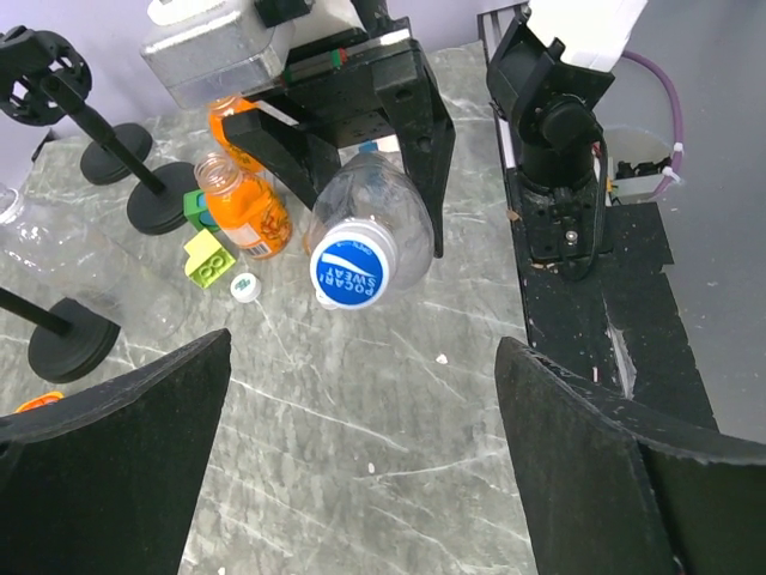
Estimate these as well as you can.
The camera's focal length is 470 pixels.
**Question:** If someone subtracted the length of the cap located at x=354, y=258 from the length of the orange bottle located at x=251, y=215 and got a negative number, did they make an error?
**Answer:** yes

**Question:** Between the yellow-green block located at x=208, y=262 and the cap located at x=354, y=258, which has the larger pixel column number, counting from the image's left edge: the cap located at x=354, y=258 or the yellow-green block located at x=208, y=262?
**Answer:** the cap

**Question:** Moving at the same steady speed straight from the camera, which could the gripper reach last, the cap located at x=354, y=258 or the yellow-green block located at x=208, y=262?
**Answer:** the yellow-green block

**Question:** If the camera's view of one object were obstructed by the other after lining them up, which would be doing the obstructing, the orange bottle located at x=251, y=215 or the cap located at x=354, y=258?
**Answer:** the cap

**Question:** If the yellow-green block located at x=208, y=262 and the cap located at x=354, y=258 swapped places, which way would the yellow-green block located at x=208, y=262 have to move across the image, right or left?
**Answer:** right

